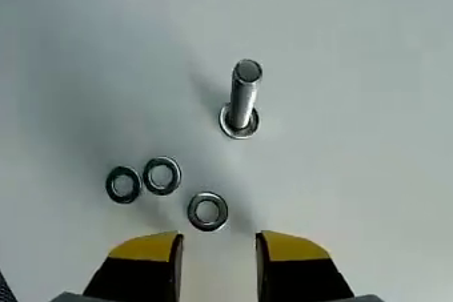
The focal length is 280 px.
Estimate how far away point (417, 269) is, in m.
0.110
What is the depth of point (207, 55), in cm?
15.6
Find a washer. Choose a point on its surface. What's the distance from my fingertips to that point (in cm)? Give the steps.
Where the fingertips would meet: at (231, 224), depth ≈ 12.8 cm
Washer: at (168, 162), depth ≈ 13.6 cm
Forward = object depth − fingertip depth = 13.6 − 12.8 = 0.8 cm
Right of the fingertips ≈ -3.1 cm
Down from the fingertips ≈ -2.9 cm
Distance = √(forward² + right² + down²) = √(0.8² + (-3.1)² + (-2.9)²) = 4.3 cm
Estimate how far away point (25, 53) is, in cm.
16.5
